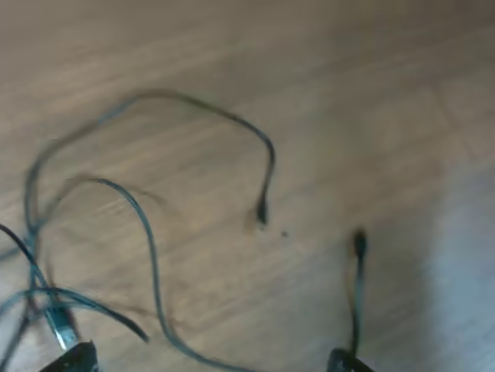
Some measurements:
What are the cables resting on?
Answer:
The cables are resting on a brown surface with a wood grain.
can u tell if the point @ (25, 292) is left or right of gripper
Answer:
left
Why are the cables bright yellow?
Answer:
They aren't yellow; they look dark.
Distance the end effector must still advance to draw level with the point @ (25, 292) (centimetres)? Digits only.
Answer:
17.5
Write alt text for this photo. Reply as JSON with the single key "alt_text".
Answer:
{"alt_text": "Blurry view of thin dark cables lying loosely on a brown wood-grain surface"}
